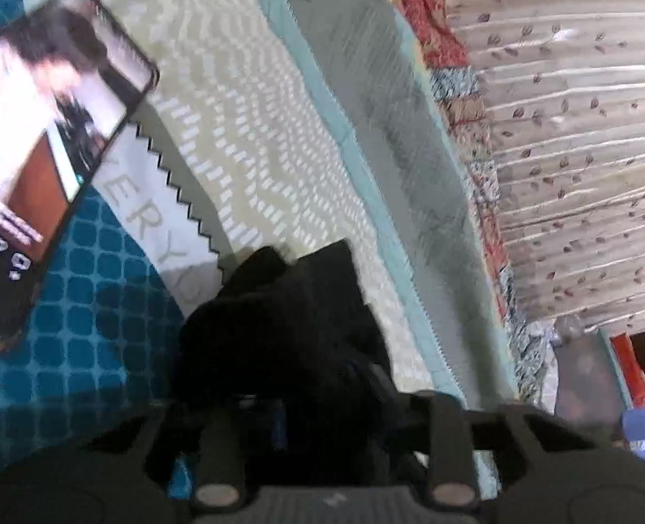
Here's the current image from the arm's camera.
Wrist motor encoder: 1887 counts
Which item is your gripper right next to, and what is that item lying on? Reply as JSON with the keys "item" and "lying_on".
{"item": "black bunched-up item", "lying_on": "patterned bedding"}
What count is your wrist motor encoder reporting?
My wrist motor encoder is reporting 1887 counts.
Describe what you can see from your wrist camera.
I see my dark gripper by a black bunched-up item on patterned bedding, with a phone showing a lit screen at the left and a pale leaf-print curtain at the upper right.
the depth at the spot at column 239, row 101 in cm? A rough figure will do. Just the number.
26
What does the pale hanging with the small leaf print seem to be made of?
It seems to be made of thin fabric.
